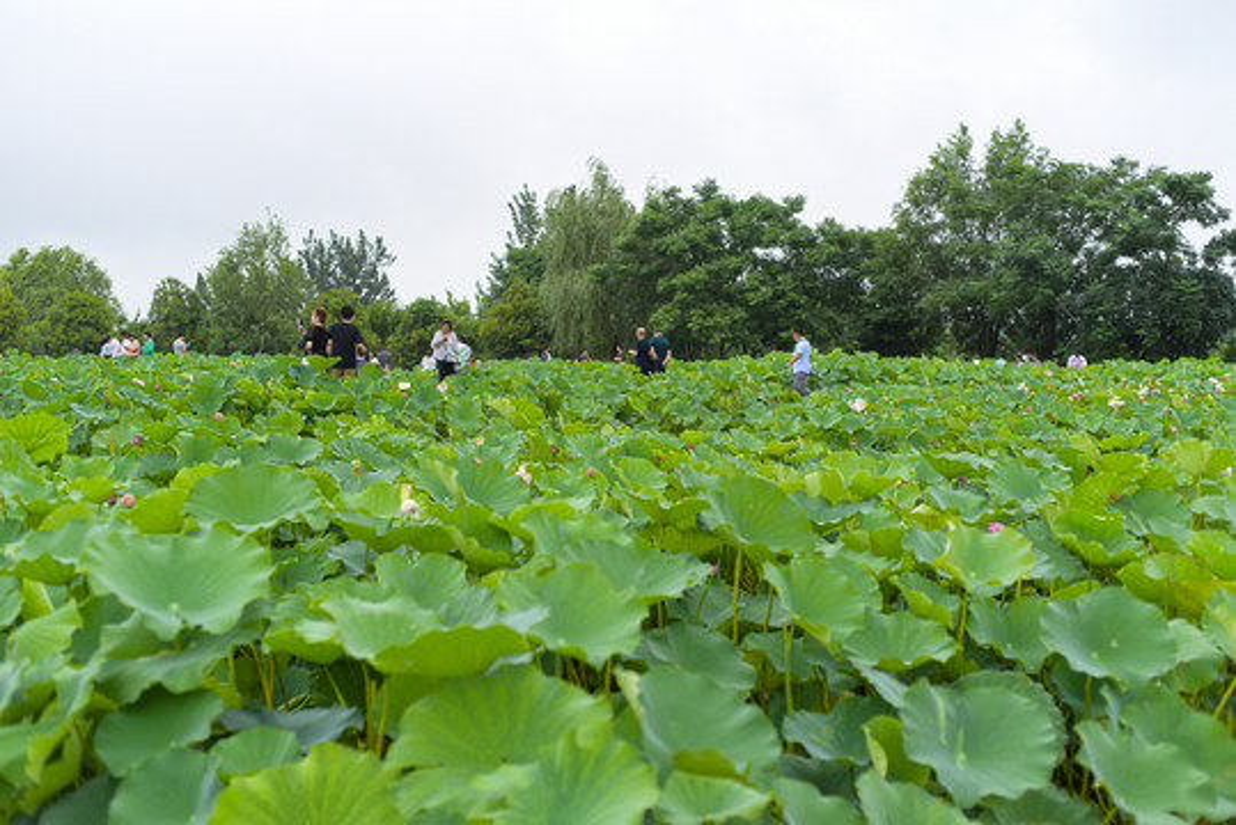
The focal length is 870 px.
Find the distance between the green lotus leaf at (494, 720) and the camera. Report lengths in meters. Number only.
1.91
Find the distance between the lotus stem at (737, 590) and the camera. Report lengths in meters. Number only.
2.41
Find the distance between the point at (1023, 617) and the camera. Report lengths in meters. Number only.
2.31
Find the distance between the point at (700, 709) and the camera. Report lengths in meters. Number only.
1.98
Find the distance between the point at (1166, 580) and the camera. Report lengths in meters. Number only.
2.35
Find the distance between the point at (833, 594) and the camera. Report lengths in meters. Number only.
2.22
